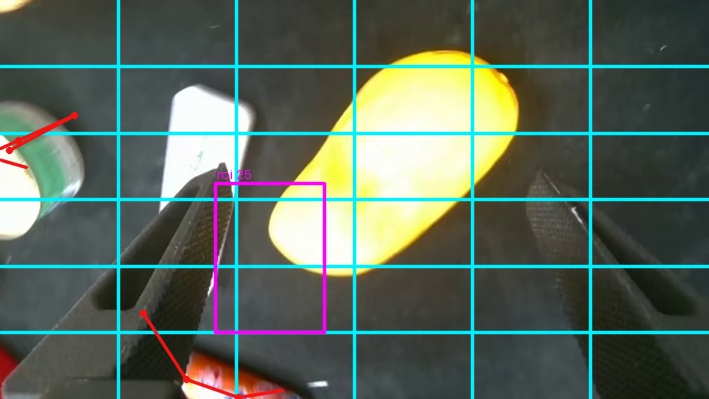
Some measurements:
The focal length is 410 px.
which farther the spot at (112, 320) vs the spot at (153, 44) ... the spot at (153, 44)
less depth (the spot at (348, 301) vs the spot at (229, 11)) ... the spot at (229, 11)
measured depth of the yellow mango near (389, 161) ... 14.8 centimetres
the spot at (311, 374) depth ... 27.7 centimetres
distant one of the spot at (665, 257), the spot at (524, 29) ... the spot at (665, 257)
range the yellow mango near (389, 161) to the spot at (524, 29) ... 7.6 centimetres
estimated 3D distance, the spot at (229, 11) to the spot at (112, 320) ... 14.6 centimetres
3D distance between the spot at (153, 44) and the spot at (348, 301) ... 16.9 centimetres
